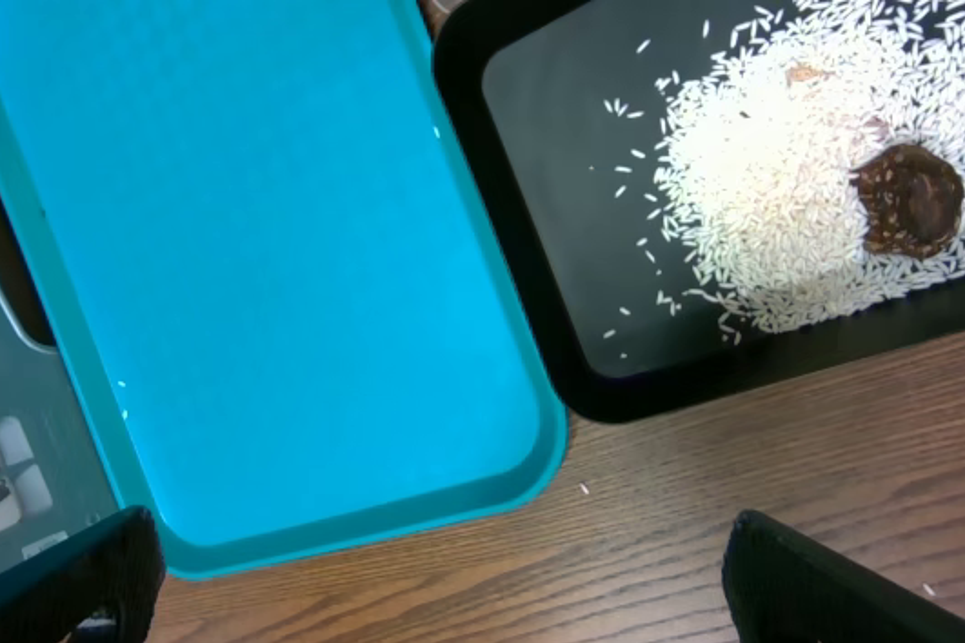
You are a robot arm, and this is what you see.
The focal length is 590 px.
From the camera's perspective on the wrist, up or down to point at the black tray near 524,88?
Up.
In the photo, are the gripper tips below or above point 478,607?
Above.
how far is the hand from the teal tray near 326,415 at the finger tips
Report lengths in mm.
Roughly 253mm.
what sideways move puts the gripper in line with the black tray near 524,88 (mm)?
38mm right.
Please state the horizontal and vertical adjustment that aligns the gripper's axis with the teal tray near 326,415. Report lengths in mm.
67mm left / 117mm down.
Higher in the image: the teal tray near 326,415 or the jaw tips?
The teal tray near 326,415.
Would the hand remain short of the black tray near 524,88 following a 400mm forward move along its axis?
No.
